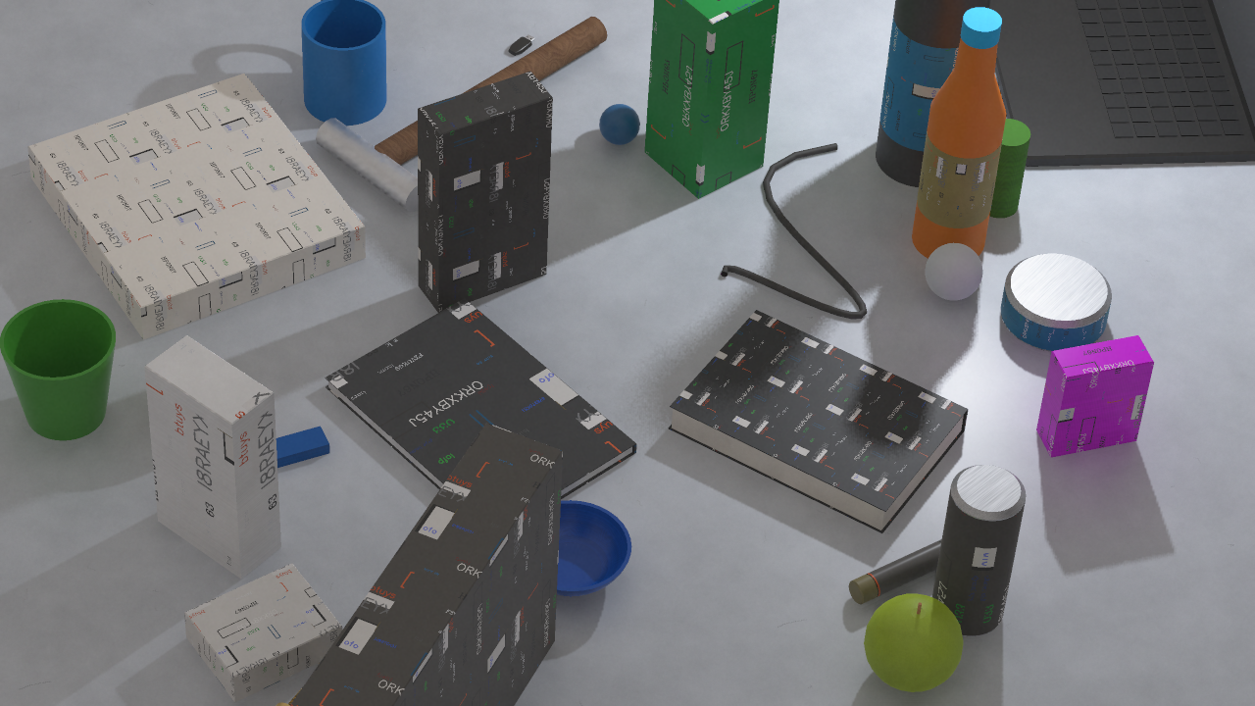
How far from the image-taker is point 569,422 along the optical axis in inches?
97.20

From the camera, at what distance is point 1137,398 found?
8.068 ft

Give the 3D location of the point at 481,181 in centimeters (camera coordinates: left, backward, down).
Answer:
(11.2, -248.7, -13.2)

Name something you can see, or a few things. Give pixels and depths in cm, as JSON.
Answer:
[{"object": "book", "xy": [468, 389], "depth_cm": 248.8}]

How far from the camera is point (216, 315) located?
2.550 m

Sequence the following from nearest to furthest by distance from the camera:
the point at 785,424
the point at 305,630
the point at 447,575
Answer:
1. the point at 447,575
2. the point at 305,630
3. the point at 785,424

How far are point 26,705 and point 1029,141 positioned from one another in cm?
92.7

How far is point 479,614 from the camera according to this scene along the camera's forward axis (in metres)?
2.133

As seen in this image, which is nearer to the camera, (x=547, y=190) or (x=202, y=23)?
(x=547, y=190)

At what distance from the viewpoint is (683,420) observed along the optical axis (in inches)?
97.21

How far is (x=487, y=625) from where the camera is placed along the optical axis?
2158 mm

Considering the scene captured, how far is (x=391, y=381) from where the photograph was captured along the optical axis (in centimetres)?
249.1

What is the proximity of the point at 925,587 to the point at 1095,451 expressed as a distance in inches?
7.92

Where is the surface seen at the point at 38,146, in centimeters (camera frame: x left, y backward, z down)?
(47.8, -262.7, -16.8)

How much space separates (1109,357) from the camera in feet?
7.989

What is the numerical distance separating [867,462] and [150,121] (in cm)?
67.1

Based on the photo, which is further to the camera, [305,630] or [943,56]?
[943,56]

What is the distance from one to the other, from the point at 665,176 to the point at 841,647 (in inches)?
20.43
